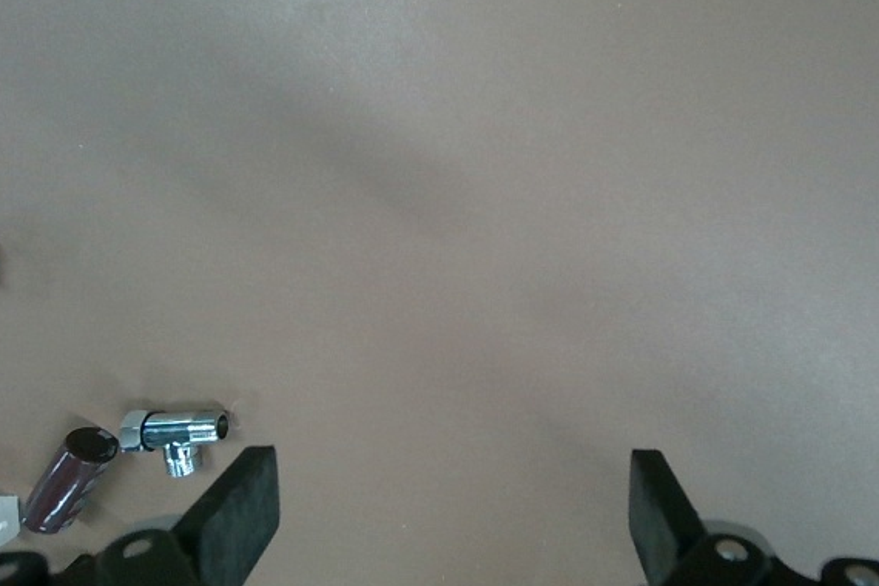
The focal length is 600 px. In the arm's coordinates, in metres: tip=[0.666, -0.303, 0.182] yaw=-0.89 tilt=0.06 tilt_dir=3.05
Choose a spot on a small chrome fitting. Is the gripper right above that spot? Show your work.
Small chrome fitting: at (179, 434)
Going straight down, the gripper lands at: (487, 320)
Error right in the picture: about -0.183 m
Error up in the picture: about -0.064 m
Picture right, in the arm's axes = (cos(yaw), sin(yaw)) = (cos(-0.89), sin(-0.89)) = (0.629, -0.777)
Picture up, in the arm's axes = (-sin(yaw), cos(yaw)) = (0.777, 0.629)
Move = error right * picture right + error up * picture up = -0.183 * (0.629, -0.777) + (-0.064) * (0.777, 0.629) = (-0.165, 0.102) m
New position = tip + move = (0.666, -0.303) + (-0.165, 0.102) = (0.501, -0.201) m
Length of the move = sqrt((-0.165)^2 + 0.102^2) = 0.194 m
Lined up (within 0.02 m)? 0.194 >= 0.02, so no
